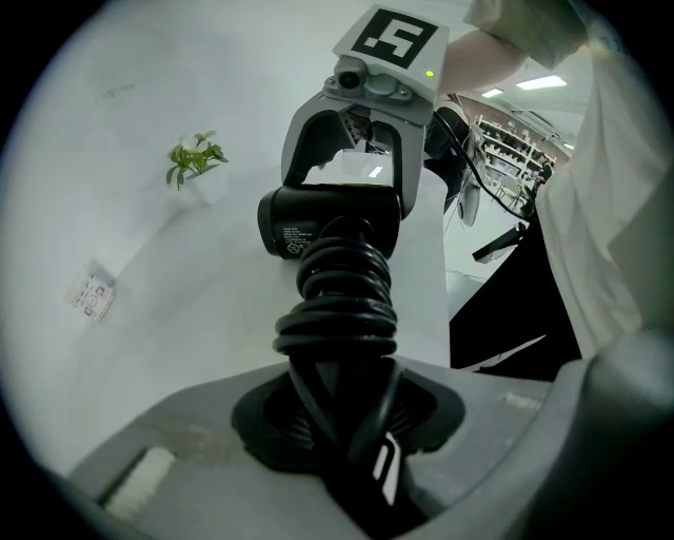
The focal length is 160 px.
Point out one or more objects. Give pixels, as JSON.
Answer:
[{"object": "black cord", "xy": [340, 306]}]

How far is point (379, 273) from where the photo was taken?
4.02 inches

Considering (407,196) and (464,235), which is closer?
(407,196)

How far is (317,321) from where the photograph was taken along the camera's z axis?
0.262 feet

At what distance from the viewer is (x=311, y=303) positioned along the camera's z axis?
0.087 metres

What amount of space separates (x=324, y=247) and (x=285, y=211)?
0.181 feet

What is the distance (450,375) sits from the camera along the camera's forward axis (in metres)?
0.062

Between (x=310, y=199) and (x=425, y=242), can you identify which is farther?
(x=425, y=242)

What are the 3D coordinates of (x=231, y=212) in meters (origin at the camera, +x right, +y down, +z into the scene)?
(-0.191, -0.105, 0.232)

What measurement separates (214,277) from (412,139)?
239 millimetres

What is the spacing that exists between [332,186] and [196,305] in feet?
0.596

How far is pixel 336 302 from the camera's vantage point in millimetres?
86

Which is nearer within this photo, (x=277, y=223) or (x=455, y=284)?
(x=277, y=223)

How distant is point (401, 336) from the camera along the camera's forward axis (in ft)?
0.387

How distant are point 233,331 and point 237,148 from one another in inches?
18.14

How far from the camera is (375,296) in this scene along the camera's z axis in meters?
0.097

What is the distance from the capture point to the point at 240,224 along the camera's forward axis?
0.689ft

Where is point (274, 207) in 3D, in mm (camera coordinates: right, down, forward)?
(-58, -57, 125)
